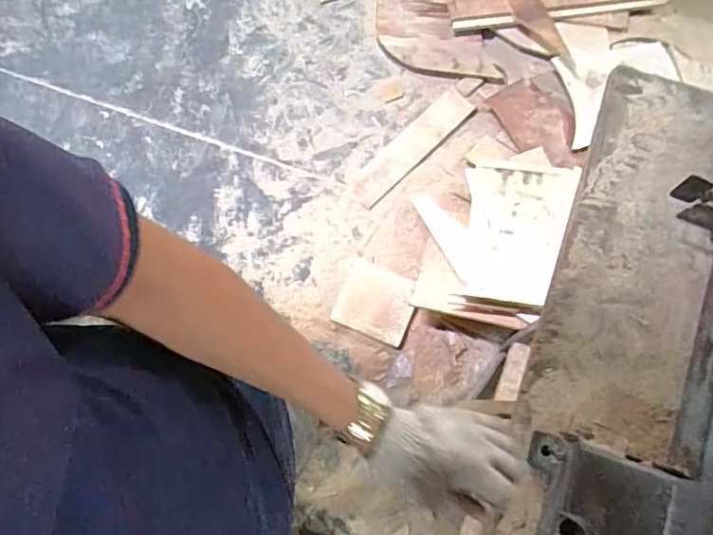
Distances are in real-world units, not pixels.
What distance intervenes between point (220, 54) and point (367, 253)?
0.743 metres

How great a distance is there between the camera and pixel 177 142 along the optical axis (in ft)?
4.963

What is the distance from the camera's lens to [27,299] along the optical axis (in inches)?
10.43

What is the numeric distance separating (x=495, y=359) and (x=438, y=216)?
383mm

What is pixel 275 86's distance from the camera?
1.531m

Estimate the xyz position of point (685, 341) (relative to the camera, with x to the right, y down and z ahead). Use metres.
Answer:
(0.376, 0.085, 0.621)

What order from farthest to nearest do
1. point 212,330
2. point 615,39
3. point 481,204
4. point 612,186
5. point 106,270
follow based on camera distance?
point 615,39
point 481,204
point 612,186
point 212,330
point 106,270

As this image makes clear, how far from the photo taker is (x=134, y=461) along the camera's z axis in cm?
32.9

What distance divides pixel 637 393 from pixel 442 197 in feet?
2.880

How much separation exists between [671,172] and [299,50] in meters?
1.142

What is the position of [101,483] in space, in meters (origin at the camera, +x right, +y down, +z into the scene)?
(-0.138, 0.117, 0.295)

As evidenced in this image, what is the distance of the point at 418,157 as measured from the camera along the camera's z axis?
1.455 meters

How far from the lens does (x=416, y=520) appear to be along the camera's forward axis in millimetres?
1233

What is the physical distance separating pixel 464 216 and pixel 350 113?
430 millimetres

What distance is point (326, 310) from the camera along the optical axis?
136.7 cm

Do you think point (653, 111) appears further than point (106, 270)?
Yes

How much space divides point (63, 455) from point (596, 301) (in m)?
0.563

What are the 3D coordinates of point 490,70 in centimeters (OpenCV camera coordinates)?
(35.7, -52.4, 145.0)

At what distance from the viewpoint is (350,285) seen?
1.380 metres

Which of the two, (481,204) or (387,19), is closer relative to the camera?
(481,204)

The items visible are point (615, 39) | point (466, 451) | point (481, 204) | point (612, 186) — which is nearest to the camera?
point (466, 451)

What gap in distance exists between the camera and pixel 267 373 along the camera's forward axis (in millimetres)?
436

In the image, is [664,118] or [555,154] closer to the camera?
[664,118]
